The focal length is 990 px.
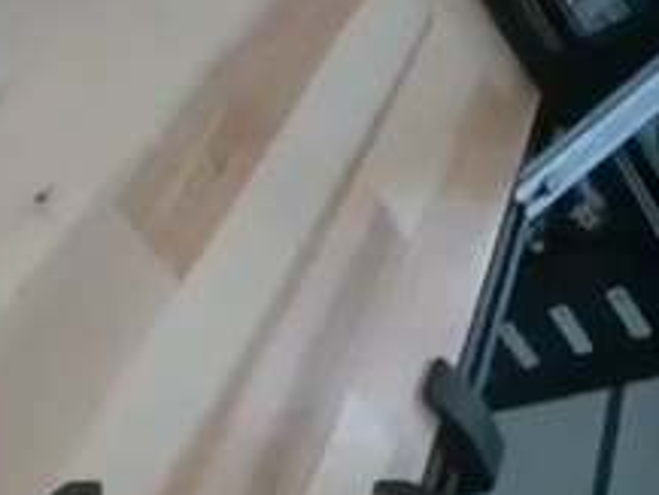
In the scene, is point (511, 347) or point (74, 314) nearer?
point (74, 314)

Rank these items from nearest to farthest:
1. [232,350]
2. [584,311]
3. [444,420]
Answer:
[232,350] → [444,420] → [584,311]

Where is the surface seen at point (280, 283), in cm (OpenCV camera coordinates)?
(-2.0, 1.4, 38.5)

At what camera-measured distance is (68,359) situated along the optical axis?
0.287 metres

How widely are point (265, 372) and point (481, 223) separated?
0.718 feet

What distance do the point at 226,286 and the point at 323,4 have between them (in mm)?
183

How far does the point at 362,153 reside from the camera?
46.9 cm

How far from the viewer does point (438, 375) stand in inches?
17.64

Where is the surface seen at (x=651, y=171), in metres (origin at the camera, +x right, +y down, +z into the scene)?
(0.217, -0.050, 0.732)

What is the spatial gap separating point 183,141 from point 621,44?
1.218 ft

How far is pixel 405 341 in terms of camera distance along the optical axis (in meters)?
0.445

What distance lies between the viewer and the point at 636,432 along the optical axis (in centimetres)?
290.2

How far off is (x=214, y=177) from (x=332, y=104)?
10.6 cm

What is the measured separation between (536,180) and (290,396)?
0.285 meters

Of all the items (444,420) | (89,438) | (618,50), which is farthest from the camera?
(618,50)

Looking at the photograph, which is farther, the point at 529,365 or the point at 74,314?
the point at 529,365

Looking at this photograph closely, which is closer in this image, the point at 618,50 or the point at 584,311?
the point at 618,50

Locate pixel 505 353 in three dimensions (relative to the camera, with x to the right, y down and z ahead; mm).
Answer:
(132, 83, 786)

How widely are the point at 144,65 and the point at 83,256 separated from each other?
0.297 feet

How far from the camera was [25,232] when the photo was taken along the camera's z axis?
29.0 cm

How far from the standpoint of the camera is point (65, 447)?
0.275 metres

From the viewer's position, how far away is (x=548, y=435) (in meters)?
2.484

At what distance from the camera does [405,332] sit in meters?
0.447
